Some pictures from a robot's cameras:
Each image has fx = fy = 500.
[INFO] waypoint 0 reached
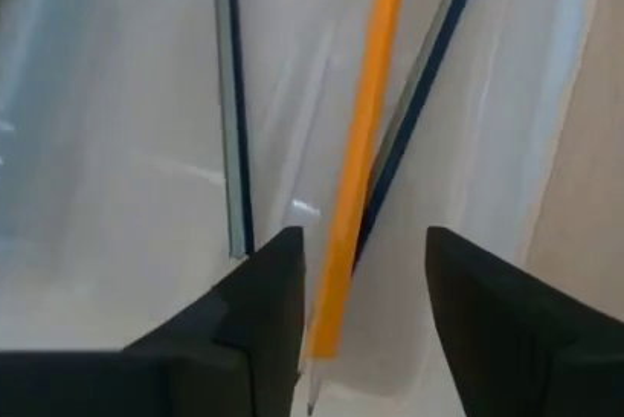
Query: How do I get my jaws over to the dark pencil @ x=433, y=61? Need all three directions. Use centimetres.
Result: right by 2.3 centimetres, up by 3.4 centimetres and forward by 5.2 centimetres
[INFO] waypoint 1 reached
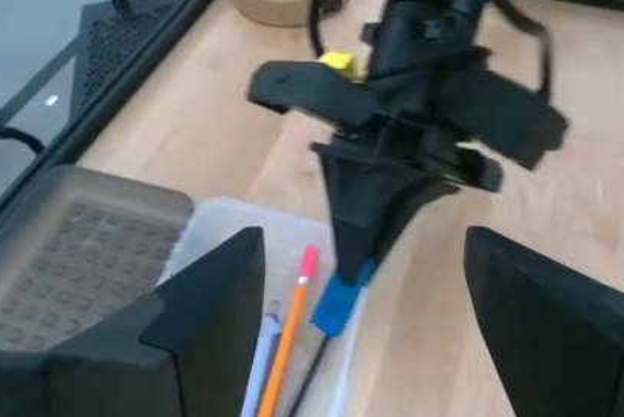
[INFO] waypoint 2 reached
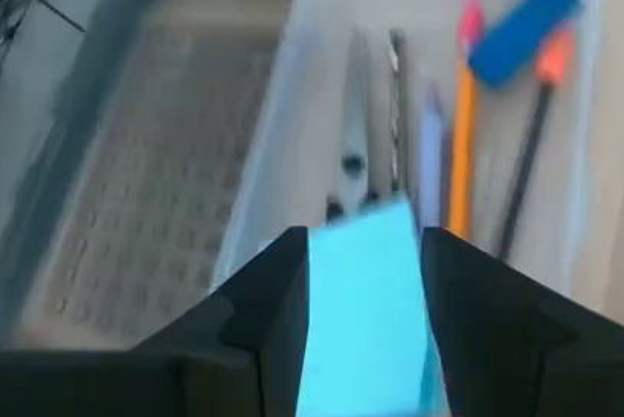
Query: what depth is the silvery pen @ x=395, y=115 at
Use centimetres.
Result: around 23.2 centimetres
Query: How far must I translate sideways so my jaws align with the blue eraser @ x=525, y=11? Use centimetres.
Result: right by 7.5 centimetres
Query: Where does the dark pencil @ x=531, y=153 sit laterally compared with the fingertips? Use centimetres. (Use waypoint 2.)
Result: right by 7.5 centimetres
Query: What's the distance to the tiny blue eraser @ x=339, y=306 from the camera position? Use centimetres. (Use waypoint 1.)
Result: around 27.6 centimetres
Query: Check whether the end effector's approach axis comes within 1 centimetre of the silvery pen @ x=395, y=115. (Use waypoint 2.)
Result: no
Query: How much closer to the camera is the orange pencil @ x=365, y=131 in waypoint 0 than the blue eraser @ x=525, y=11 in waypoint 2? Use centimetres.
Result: 7.6 centimetres
